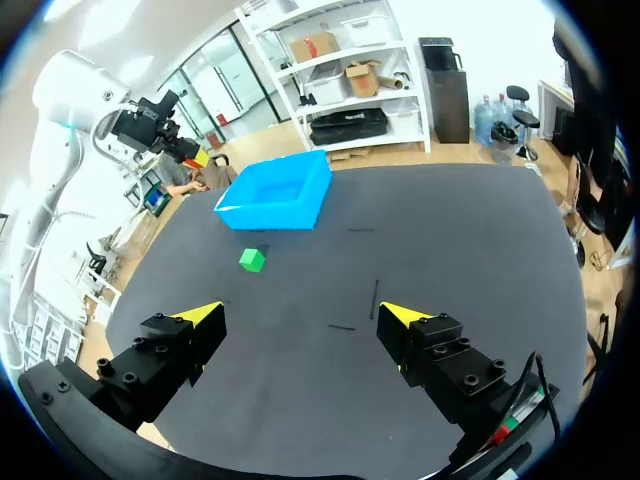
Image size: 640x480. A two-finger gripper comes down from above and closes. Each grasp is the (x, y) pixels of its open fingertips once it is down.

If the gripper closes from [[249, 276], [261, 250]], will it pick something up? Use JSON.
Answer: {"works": true}

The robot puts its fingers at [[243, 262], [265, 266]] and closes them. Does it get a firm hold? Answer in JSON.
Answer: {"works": true}

